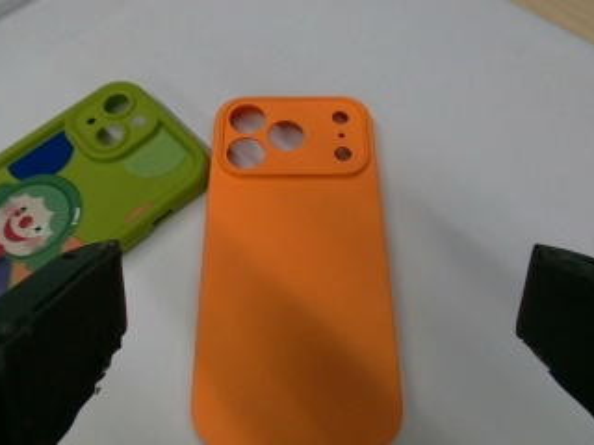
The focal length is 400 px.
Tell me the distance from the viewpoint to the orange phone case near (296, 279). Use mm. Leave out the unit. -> 158
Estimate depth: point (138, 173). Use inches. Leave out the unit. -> 6.9
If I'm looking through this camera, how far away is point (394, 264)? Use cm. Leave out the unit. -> 17.2
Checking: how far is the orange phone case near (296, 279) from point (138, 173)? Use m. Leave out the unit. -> 0.085
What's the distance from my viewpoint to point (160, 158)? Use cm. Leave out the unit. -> 18.0
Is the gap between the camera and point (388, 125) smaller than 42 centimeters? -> yep
